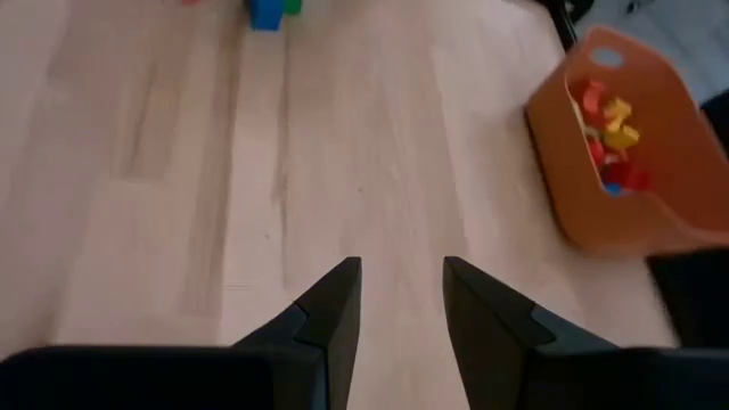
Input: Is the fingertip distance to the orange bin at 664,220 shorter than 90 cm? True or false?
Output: True.
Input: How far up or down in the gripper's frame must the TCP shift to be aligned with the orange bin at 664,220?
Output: Down by 7.7 cm.
